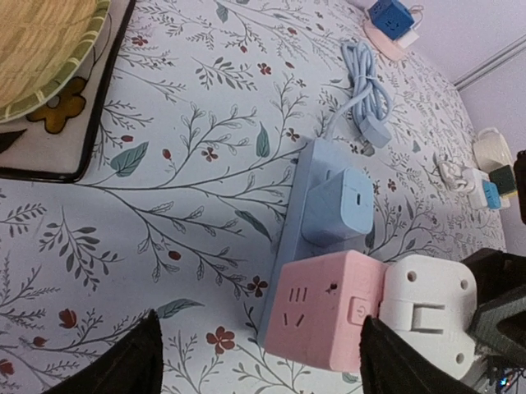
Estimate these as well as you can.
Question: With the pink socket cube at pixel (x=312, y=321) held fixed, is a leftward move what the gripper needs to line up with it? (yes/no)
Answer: no

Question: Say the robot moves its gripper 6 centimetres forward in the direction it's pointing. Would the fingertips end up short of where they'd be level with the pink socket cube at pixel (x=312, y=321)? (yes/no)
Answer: no

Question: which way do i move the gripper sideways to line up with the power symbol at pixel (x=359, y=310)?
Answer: right

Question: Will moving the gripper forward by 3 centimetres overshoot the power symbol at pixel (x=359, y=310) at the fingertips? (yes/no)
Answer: yes

